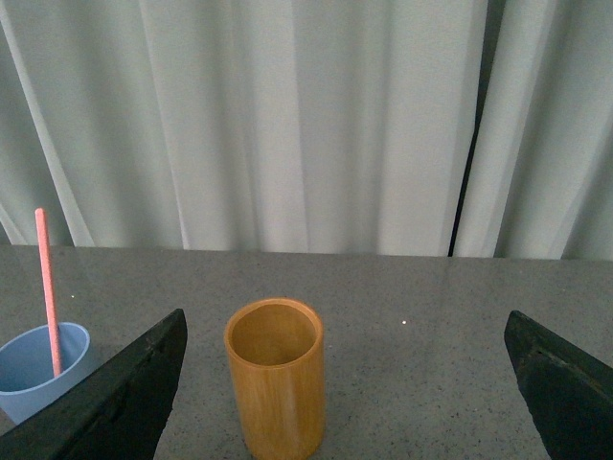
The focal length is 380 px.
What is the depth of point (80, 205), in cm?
64.2
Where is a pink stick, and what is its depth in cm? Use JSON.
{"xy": [46, 290], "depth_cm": 34.7}
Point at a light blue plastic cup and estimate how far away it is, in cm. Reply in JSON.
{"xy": [38, 369], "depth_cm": 36.4}
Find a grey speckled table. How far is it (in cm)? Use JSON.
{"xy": [421, 336], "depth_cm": 47.8}
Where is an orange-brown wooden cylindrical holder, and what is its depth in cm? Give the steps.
Location: (276, 379)
Edge pixels: (233, 380), (324, 377)
Span in pixels = √((324 − 233)² + (380 − 377)²) = 91 px
Actual span ≈ 7.4 cm
Distance from the camera = focal length × actual span ÷ span in pixels = 380 × 7.4 ÷ 91 = 30.9 cm
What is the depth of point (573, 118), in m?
0.519
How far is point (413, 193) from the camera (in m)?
0.585
